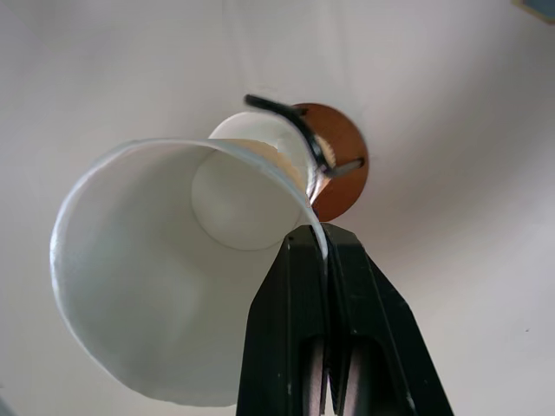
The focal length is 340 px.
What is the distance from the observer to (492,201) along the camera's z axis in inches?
10.00

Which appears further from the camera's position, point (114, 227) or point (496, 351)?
point (496, 351)

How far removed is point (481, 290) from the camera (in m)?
0.27

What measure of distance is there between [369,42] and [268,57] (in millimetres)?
83

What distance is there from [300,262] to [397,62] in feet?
0.79

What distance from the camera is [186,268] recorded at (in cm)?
13.5

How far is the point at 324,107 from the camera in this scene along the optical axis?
0.28 metres

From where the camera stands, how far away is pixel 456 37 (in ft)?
0.79

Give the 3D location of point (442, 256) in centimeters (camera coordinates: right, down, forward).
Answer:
(13.3, 3.8, 27.4)

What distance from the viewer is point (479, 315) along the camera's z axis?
0.27 metres

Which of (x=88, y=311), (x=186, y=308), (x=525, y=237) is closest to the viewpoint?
(x=88, y=311)

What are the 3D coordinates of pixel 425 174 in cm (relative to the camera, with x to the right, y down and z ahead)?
(11.6, -2.7, 26.8)

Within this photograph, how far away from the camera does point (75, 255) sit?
8.5 cm

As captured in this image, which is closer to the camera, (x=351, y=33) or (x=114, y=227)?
(x=114, y=227)

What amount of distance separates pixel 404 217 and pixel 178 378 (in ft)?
0.76

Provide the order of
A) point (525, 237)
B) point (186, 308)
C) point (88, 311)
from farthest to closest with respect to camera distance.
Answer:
point (525, 237) → point (186, 308) → point (88, 311)

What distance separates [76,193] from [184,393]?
5.8 centimetres

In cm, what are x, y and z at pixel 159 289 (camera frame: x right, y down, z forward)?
(-4.0, 2.8, 11.6)

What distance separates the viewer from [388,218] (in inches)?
11.18

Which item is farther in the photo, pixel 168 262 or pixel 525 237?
pixel 525 237

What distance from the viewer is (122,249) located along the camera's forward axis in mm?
104

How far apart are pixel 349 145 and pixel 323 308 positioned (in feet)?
0.77
